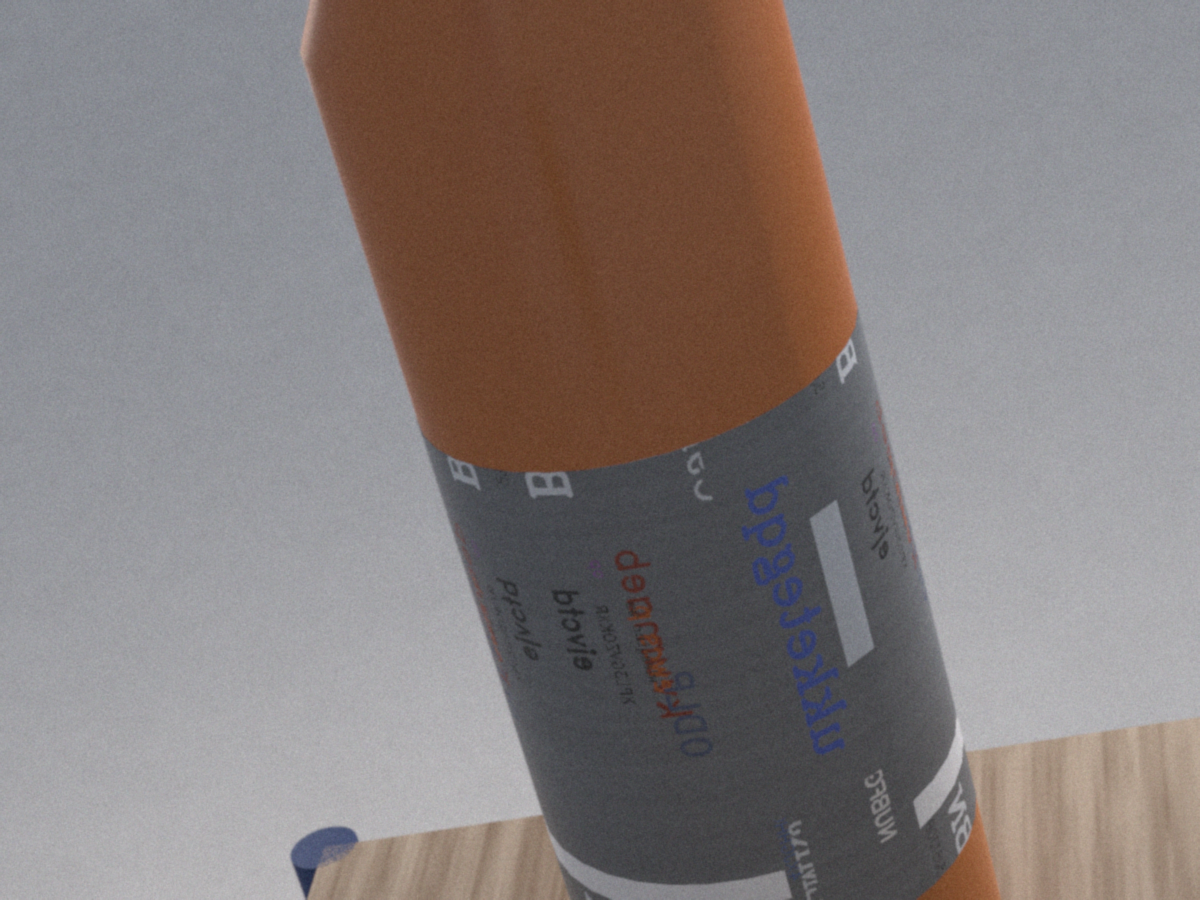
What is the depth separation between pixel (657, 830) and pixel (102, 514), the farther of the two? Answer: around 44.6 inches
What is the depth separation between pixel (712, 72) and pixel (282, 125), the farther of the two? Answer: around 65.9 inches
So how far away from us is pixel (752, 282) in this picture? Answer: around 22.5 inches
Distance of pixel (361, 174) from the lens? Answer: around 22.5 inches
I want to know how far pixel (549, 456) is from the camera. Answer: around 22.8 inches
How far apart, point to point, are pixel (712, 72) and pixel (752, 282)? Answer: around 1.6 inches
